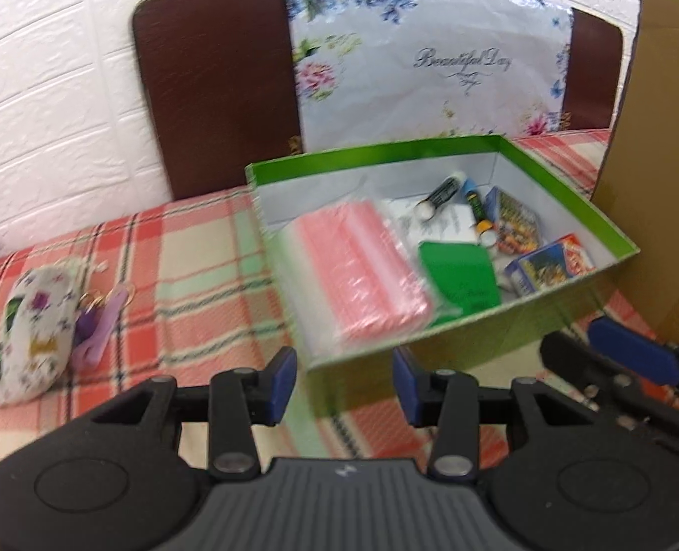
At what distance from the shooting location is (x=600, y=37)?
45.3cm

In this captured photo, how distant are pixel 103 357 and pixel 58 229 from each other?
10.06 inches

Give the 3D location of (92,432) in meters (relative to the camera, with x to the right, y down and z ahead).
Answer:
(-0.053, 0.034, 0.061)

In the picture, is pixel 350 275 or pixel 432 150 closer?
pixel 350 275

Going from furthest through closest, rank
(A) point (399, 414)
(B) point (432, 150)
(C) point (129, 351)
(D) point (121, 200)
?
(D) point (121, 200) → (B) point (432, 150) → (C) point (129, 351) → (A) point (399, 414)

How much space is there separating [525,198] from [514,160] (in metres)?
0.043

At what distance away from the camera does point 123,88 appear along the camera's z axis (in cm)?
32.0

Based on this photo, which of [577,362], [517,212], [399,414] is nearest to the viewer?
[577,362]

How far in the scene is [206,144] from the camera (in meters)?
0.387

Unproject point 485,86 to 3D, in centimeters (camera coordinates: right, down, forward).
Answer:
(21.0, -27.1, 45.6)

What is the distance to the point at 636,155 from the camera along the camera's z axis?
0.228m

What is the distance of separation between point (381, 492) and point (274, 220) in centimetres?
31.5

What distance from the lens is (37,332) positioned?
7.99 inches

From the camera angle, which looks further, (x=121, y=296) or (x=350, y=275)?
(x=121, y=296)

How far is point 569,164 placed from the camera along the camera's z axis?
17.85 inches

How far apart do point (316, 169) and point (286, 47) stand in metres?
0.154

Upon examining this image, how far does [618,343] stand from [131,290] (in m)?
0.363

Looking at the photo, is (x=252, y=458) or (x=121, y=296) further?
(x=121, y=296)

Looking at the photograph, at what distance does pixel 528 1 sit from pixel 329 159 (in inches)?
16.26

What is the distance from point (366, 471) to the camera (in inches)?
2.39

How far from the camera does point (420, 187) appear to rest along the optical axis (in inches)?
14.87

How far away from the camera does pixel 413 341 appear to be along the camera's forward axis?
0.597ft

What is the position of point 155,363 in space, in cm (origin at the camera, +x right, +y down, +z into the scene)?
(-13.6, 6.5, 24.7)
